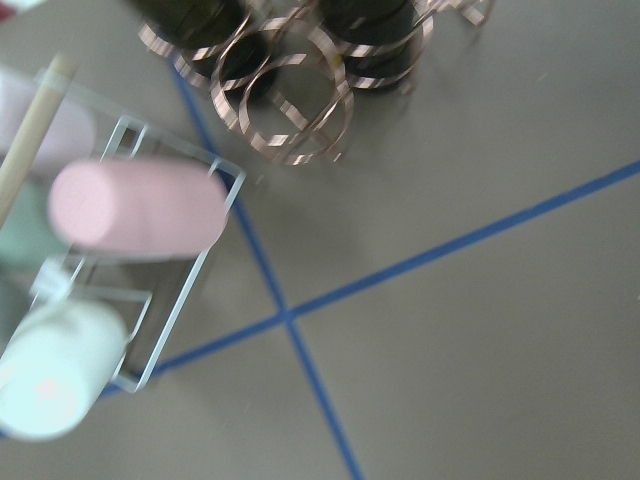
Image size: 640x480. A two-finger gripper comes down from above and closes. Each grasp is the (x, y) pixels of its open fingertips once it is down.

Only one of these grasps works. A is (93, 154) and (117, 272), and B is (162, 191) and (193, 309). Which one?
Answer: A

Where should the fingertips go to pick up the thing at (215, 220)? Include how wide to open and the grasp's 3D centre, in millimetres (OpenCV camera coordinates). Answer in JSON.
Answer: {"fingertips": [[111, 146], [136, 268]], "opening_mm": 84, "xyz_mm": [-129, -24, 306]}

